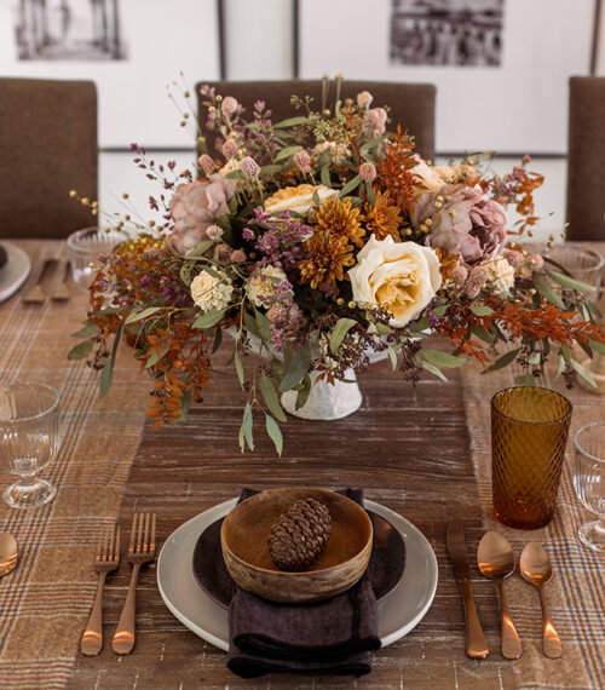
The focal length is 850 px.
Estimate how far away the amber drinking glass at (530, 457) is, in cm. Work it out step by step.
Opposite edges: (530, 386), (530, 529)
Actual span ≈ 16.7 cm
Span in pixels = 529 - 386 = 143 px
Distance = focal length × actual span / span in pixels = 850 × 16.7 / 143 = 99.3 cm
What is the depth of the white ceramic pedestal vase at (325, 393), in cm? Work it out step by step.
Opposite edges: (280, 402), (361, 393)
Actual span ≈ 11.7 cm
Span in pixels = √((361 - 280)² + (402 - 393)²) = 81 px
Distance = focal length × actual span / span in pixels = 850 × 11.7 / 81 = 122.8 cm
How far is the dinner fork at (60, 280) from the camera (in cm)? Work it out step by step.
Opposite edges: (67, 258), (56, 301)
Actual span ≈ 8.9 cm
Span in pixels = √((67 - 56)² + (301 - 258)²) = 44 px
Distance = focal length × actual span / span in pixels = 850 × 8.9 / 44 = 171.9 cm
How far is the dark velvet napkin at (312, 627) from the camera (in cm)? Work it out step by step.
Opposite edges: (228, 625), (377, 625)
Actual span ≈ 13.3 cm
Span in pixels = 377 - 228 = 149 px
Distance = focal length × actual span / span in pixels = 850 × 13.3 / 149 = 75.9 cm
